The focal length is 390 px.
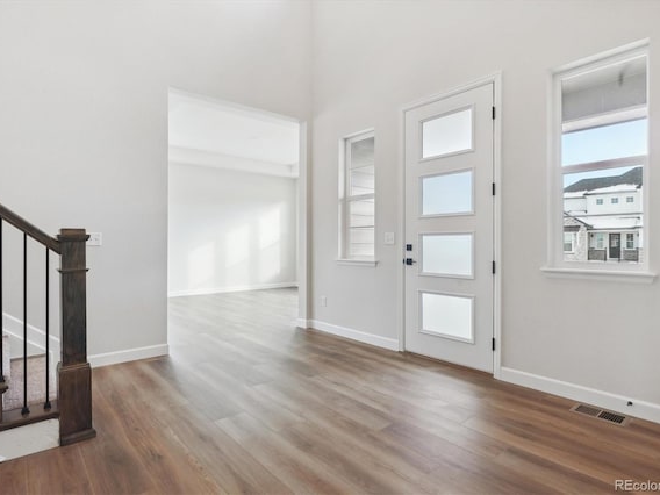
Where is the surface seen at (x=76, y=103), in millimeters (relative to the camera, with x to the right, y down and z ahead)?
(-2201, -1243, 3306)

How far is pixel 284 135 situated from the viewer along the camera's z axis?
23.0 feet

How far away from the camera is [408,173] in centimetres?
387

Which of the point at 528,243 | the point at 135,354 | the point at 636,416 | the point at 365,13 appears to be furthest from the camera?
the point at 365,13

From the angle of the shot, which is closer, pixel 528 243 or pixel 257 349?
pixel 528 243

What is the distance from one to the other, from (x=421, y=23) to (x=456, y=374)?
10.6ft

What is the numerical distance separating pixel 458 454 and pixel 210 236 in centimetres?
729

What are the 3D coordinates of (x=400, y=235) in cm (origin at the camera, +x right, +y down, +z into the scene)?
(70, -12, 394)

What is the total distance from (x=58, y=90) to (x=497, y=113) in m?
3.66

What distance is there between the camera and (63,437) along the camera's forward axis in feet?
6.72

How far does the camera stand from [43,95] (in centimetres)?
317

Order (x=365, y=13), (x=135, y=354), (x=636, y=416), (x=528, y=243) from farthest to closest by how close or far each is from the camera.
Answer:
(x=365, y=13) > (x=135, y=354) > (x=528, y=243) > (x=636, y=416)

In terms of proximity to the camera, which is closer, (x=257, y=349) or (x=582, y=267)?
(x=582, y=267)

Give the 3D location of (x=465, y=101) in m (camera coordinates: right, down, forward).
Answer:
(1.17, -1.27, 3.42)

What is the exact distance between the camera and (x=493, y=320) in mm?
3222

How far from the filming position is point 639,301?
2512 millimetres

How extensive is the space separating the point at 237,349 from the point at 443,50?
11.4 ft

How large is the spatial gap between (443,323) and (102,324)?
3.09 m

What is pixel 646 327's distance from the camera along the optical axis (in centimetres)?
249

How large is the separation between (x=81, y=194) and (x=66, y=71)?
1.05m

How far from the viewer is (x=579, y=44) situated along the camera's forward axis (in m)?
2.76

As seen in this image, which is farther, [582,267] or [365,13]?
[365,13]

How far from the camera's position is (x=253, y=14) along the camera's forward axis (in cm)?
435
